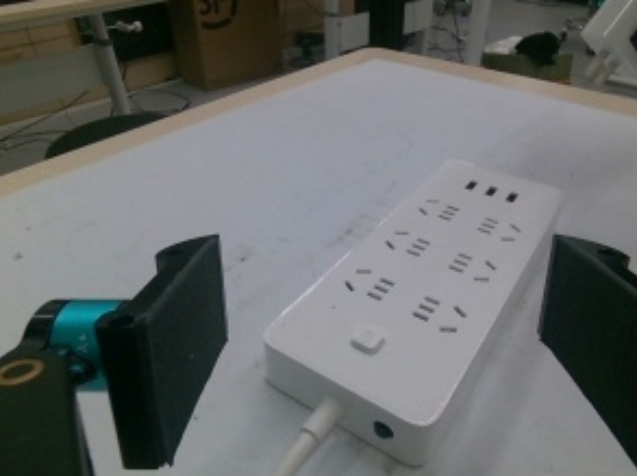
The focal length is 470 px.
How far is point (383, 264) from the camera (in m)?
0.255
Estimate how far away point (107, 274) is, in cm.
29.4
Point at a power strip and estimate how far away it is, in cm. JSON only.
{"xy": [381, 342], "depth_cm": 20.9}
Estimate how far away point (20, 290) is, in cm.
28.4
